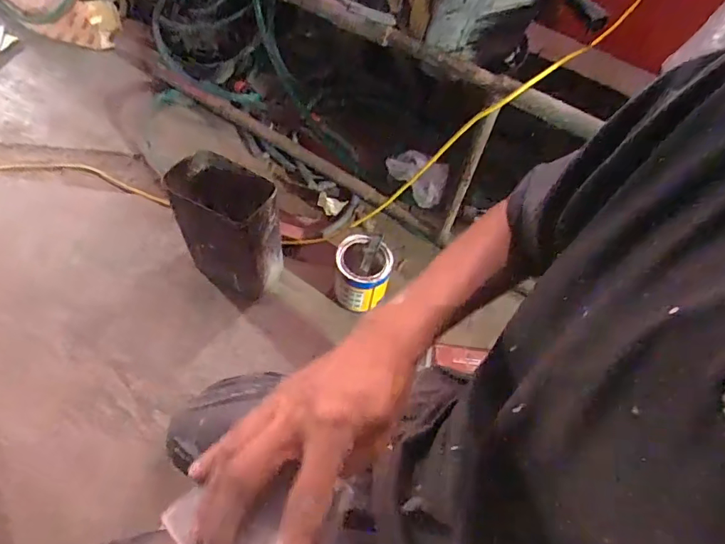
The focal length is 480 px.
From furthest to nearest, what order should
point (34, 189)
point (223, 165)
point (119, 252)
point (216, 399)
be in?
1. point (34, 189)
2. point (119, 252)
3. point (223, 165)
4. point (216, 399)

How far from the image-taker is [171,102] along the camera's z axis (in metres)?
1.253

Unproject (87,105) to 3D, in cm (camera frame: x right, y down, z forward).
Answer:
(-71.1, -43.2, 124.7)

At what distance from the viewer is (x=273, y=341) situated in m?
0.962

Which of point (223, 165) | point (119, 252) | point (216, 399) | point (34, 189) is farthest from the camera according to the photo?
point (34, 189)

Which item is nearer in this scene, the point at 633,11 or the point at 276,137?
the point at 633,11

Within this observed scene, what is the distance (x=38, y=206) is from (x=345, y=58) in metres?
0.788

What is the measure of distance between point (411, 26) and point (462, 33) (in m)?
0.086

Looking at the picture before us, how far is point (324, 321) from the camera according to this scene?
1.022 m

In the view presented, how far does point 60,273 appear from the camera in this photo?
3.227ft

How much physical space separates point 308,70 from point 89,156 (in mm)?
577

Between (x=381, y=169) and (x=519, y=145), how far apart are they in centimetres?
31.8

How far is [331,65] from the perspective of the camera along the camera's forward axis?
46.42 inches

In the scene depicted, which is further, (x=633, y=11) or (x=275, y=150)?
(x=275, y=150)

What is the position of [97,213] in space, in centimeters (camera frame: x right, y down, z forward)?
(-59.3, -13.0, 108.2)

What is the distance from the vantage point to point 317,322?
3.335 feet

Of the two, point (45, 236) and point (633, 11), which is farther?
point (45, 236)

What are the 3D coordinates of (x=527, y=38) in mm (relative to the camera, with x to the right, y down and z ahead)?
(302, -427, 883)

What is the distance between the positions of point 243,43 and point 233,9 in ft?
0.258

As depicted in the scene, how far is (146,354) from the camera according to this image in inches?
36.01

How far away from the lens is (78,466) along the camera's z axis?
821 millimetres

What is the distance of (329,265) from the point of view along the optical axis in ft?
3.482

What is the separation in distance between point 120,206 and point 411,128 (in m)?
0.690
